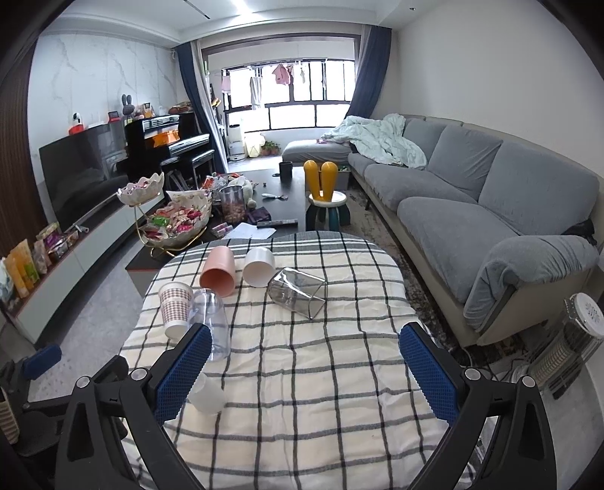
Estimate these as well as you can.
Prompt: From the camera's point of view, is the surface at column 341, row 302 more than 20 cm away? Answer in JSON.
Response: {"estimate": true}

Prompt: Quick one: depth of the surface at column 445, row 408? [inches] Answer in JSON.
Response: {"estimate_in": 2.3}

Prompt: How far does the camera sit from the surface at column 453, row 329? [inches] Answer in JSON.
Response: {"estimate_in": 27.9}

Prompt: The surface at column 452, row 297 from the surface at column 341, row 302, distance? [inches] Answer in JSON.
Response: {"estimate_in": 21.5}

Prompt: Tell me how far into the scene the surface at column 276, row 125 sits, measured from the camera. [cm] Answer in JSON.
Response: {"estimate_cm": 418.8}

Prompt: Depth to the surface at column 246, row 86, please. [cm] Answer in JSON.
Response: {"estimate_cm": 344.2}

